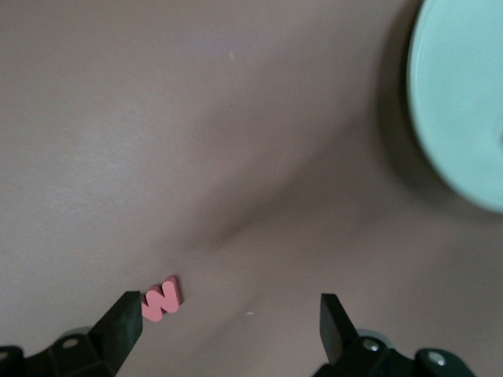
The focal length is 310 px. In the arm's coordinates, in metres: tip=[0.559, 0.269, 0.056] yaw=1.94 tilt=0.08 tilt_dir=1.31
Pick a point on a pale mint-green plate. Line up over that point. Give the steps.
Pale mint-green plate: at (454, 75)
Where the gripper would land: (232, 255)
Offset right in the picture ≈ 0.157 m
Offset up in the picture ≈ 0.129 m
Picture right, in the arm's axes = (cos(yaw), sin(yaw)) = (cos(1.94), sin(1.94)) = (-0.361, 0.933)
Picture up, in the arm's axes = (-sin(yaw), cos(yaw)) = (-0.933, -0.361)
Move = offset right · picture right + offset up · picture up = 0.157 · (-0.361, 0.933) + 0.129 · (-0.933, -0.361) = (-0.177, 0.100) m
Target = tip + move = (0.559, 0.269) + (-0.177, 0.100) = (0.382, 0.369) m
Distance to move = √((-0.177)² + 0.100²) = 0.203 m
Lined up already (within 0.02 m)? 0.203 ≥ 0.02, so no
